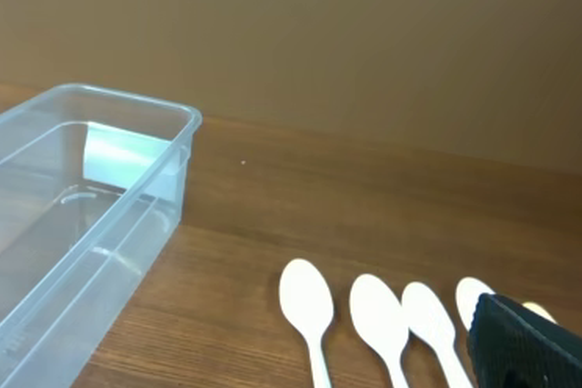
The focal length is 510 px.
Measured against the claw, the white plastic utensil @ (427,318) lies right.
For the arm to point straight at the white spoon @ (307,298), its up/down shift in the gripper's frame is 7 inches down.
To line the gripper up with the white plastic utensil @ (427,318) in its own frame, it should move 5 inches to the right and 7 inches down.
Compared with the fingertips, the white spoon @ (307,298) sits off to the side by 2 inches to the right.
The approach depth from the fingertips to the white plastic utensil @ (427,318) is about 8 inches.
